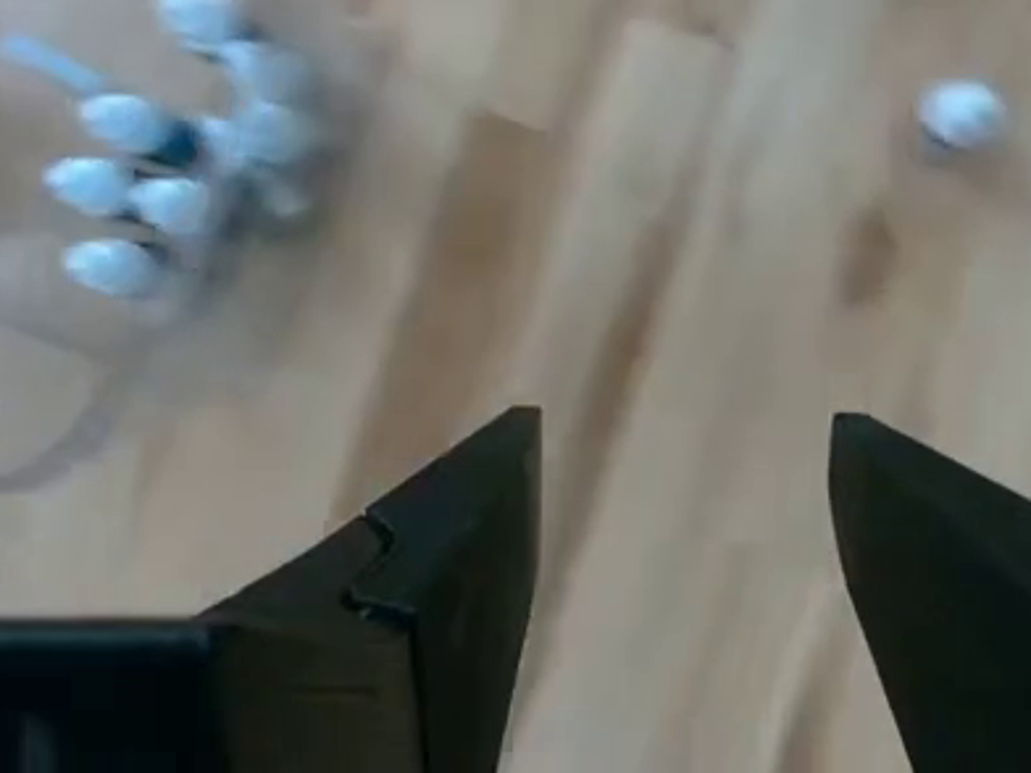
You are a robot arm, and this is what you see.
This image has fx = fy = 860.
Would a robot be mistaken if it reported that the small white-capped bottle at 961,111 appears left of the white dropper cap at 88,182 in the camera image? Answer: yes
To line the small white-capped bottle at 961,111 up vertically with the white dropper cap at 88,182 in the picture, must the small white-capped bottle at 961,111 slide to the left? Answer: yes
